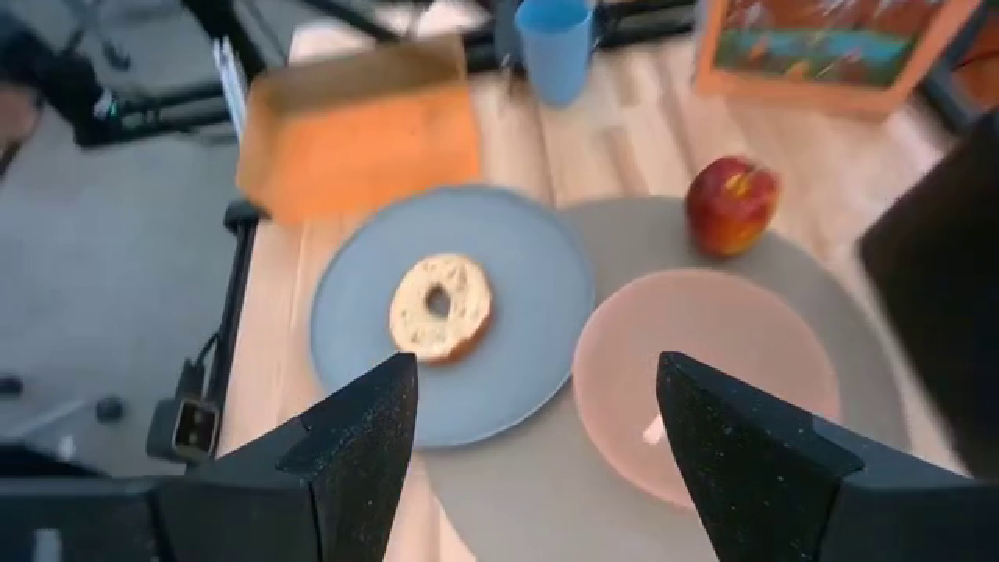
[request] If you had to point to where the apple is, would you point left or right of centre?
[reply] right
[request] With image rows numbered from the top starting at zero, is the row number of the bagel larger than that of the apple?
[reply] yes
[request] If the bagel is struck on the side facing toward the apple, which way does it get knocked from the camera's view, left or right?
[reply] left
[request] Suppose the gripper picks items starting from the bottom of the frame and working up. Which of the apple or the bagel does it pick second?
[reply] the apple
